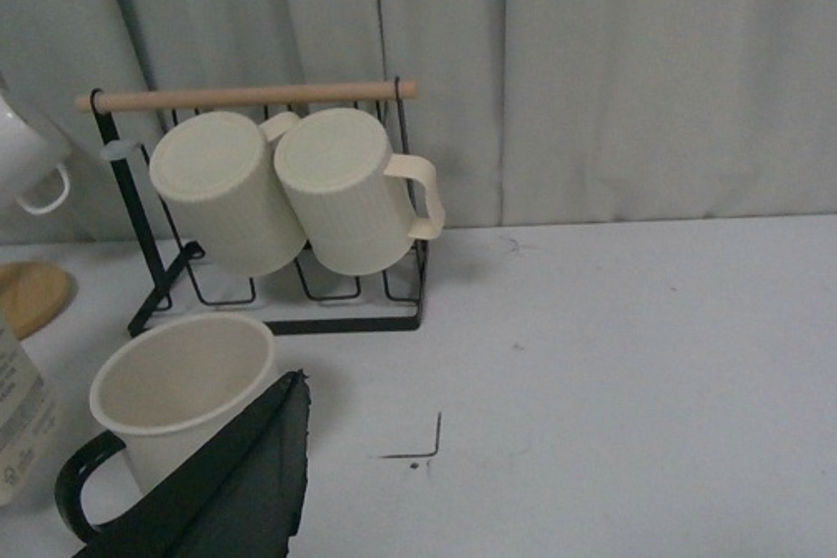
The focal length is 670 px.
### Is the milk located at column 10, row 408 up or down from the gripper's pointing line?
It's down.

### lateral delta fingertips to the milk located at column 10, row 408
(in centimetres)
I'd say 25.2 centimetres left.

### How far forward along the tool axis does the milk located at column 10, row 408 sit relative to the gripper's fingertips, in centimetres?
16.1 centimetres ahead.

